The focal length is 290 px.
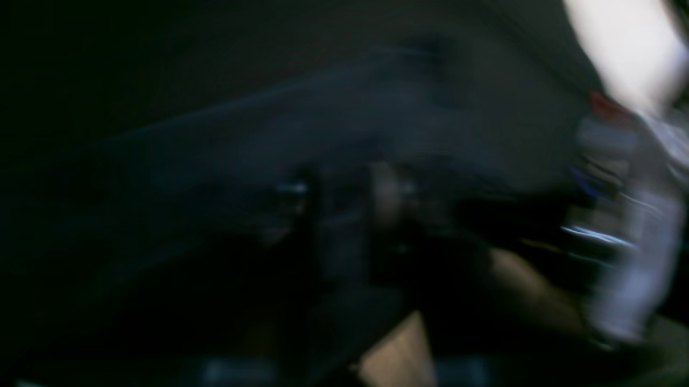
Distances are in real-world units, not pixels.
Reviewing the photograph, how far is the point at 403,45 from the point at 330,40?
0.065 m

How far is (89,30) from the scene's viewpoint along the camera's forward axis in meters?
0.155

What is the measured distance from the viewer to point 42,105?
14.7 cm

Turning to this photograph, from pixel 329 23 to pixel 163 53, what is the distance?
0.374 ft

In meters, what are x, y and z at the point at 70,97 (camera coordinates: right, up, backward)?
(-0.147, 0.053, -0.152)

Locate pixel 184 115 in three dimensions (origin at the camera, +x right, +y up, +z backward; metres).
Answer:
(-0.098, 0.048, -0.172)

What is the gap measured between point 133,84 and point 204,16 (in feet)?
0.197

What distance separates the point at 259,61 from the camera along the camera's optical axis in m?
0.193

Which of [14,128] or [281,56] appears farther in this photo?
[281,56]

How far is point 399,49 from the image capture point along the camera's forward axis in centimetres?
23.8

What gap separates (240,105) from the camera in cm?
18.4

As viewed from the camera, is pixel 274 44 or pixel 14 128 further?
pixel 274 44

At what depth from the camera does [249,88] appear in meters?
0.190

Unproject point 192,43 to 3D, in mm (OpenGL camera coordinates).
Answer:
(-95, 93, -176)

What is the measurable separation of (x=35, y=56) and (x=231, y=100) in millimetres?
95

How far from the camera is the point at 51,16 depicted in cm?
14.8

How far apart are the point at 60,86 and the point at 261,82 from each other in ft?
0.340

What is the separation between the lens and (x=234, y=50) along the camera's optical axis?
0.186 m

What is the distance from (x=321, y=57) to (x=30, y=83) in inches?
6.40

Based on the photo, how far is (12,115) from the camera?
14.2 centimetres
